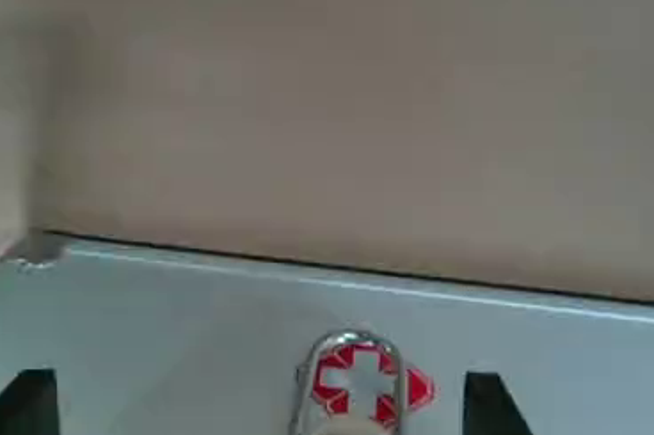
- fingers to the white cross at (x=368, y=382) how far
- Approx. 3.2 cm.
